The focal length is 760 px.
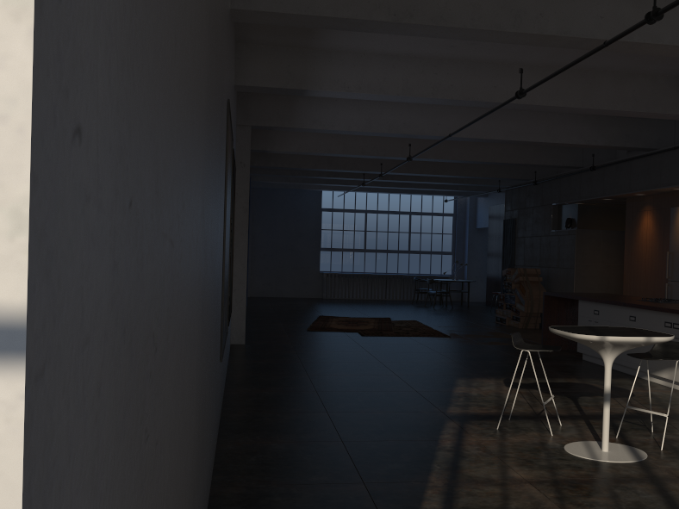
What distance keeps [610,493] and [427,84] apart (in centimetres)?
601

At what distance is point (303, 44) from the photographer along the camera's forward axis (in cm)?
916

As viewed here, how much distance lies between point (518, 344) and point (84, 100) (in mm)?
6331

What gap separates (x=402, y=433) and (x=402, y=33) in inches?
138

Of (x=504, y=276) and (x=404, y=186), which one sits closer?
(x=504, y=276)

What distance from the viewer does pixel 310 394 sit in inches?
316

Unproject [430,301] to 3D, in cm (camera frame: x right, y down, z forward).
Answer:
(282, 144, 2349)

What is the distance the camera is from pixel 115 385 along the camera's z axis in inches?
40.7

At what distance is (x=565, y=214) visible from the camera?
16144mm

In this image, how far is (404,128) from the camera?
1242 cm

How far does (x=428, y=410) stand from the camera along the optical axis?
730 centimetres

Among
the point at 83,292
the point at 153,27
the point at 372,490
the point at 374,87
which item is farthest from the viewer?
the point at 374,87

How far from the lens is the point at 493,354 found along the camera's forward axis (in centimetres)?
1171

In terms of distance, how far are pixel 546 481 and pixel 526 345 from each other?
6.33ft

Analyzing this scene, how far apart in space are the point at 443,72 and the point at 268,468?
5990mm

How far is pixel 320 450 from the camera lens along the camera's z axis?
18.7 feet

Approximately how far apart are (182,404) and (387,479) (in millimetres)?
3073

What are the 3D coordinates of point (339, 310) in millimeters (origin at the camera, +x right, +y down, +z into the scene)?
(17, 1477, 20087)

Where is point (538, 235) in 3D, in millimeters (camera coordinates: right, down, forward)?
(4568, -436, 17373)

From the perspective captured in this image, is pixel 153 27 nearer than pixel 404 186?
Yes

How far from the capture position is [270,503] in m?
4.49

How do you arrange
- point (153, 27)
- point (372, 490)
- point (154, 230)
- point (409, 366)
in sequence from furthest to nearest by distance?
1. point (409, 366)
2. point (372, 490)
3. point (154, 230)
4. point (153, 27)

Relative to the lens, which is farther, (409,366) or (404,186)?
(404,186)
